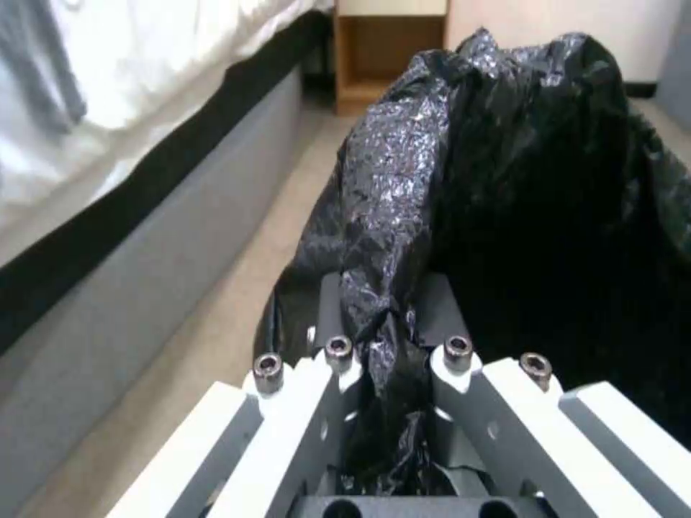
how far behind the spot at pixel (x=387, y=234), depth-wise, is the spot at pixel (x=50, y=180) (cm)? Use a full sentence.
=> Compared with the spot at pixel (x=387, y=234), the spot at pixel (x=50, y=180) is farther from the lens by 22.3 centimeters.
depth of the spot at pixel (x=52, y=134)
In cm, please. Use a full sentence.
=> In this image, the depth of the spot at pixel (x=52, y=134) is roughly 33.2 centimeters.
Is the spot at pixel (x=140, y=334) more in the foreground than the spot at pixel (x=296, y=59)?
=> Yep.
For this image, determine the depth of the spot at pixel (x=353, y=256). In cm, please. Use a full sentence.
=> In this image, the depth of the spot at pixel (x=353, y=256) is roughly 11.6 centimeters.
